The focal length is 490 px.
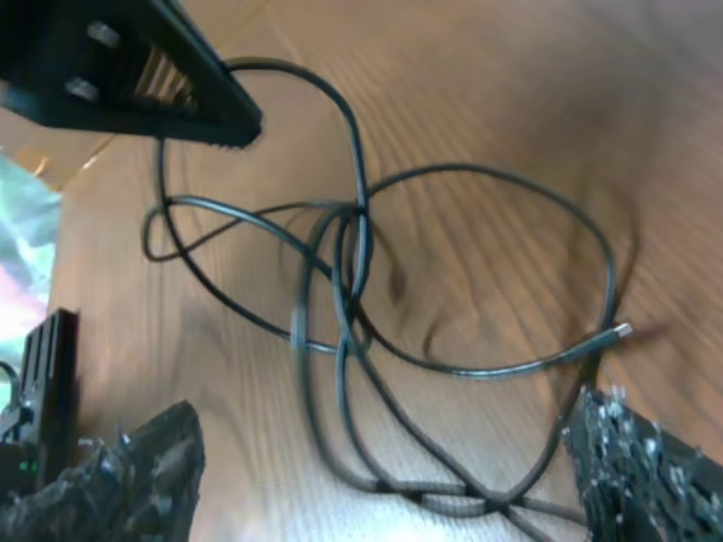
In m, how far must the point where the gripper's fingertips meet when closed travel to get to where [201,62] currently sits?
0.157

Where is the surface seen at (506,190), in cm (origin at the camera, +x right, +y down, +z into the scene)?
(10.1, -5.6, 33.5)

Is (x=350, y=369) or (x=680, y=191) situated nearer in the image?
(x=680, y=191)

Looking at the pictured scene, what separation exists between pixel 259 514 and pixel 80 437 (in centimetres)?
24.9

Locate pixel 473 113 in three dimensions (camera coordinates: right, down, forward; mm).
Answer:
(90, -126, 388)

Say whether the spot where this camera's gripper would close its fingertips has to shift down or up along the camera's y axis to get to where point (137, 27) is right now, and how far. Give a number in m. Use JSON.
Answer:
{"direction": "up", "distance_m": 0.120}

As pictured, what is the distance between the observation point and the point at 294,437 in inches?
13.04

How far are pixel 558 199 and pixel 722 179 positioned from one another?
3.40 inches

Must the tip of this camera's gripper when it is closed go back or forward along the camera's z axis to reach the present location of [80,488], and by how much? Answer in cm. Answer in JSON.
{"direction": "back", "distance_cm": 2.8}

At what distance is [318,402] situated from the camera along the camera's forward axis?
1.096 feet

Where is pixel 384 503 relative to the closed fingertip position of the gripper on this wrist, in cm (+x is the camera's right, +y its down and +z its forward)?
(1.2, 9.7, 18.1)

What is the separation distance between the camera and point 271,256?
1.440 ft

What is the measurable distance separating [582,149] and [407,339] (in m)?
0.170

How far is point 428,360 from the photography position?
0.304 metres

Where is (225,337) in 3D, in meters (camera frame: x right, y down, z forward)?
(-0.116, 0.057, 0.420)

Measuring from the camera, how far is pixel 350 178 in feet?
1.419

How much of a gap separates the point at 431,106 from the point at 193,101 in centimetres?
27.0

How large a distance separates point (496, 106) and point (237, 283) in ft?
0.882

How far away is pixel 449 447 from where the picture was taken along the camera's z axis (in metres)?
0.271

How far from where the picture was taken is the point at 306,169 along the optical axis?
0.476 m

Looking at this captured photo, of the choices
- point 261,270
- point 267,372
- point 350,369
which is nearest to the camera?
point 350,369

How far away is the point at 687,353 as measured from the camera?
231mm

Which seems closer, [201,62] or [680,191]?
[201,62]

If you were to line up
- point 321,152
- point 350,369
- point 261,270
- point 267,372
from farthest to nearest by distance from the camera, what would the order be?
point 321,152, point 261,270, point 267,372, point 350,369

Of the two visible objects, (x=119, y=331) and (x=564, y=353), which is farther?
(x=119, y=331)

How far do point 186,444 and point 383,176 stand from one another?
34.2 cm

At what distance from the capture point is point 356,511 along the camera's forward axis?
0.283m
